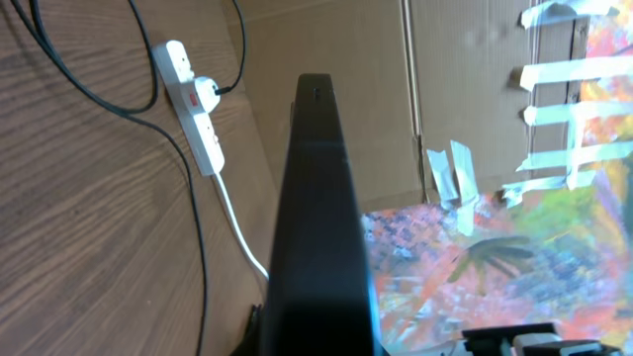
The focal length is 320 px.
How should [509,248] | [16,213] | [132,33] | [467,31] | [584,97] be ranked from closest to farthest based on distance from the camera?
[16,213], [132,33], [467,31], [584,97], [509,248]

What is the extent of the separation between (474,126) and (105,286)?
90.7 centimetres

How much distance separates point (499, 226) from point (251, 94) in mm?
870

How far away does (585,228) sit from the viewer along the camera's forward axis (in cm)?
102.3

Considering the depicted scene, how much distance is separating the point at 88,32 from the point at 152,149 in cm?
14.1

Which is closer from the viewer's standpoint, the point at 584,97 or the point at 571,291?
the point at 584,97

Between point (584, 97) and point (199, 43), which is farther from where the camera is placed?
point (584, 97)

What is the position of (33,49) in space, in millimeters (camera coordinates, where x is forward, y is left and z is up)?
(268, 239, 108)

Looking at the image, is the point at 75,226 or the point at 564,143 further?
the point at 564,143

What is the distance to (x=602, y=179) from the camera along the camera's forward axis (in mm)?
951

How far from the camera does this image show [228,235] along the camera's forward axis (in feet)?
1.919

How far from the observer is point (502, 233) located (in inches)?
40.84

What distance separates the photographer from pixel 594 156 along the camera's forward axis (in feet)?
3.029

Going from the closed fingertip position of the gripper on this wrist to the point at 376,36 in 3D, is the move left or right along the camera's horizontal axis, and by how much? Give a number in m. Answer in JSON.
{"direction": "right", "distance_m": 0.149}

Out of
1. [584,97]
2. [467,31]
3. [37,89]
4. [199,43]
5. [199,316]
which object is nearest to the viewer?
[37,89]

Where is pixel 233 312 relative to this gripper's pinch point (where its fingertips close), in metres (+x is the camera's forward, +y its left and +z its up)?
(-0.026, 0.017, 0.005)

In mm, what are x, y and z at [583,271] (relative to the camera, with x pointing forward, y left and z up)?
(1091, -910, -318)

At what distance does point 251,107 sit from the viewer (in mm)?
888

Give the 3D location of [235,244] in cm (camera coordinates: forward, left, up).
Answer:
(60.8, 15.5, -12.5)

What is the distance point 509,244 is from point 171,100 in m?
1.082

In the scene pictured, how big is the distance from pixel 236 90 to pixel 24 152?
583 millimetres

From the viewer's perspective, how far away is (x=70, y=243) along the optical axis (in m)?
0.270

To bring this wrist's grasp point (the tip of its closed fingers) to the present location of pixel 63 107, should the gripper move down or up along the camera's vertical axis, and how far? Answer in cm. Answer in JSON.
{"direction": "up", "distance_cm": 9.8}

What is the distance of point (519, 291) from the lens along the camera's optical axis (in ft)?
3.723

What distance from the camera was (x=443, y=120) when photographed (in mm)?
890

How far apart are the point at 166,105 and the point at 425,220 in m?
0.828

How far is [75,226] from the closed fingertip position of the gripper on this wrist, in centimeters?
27.7
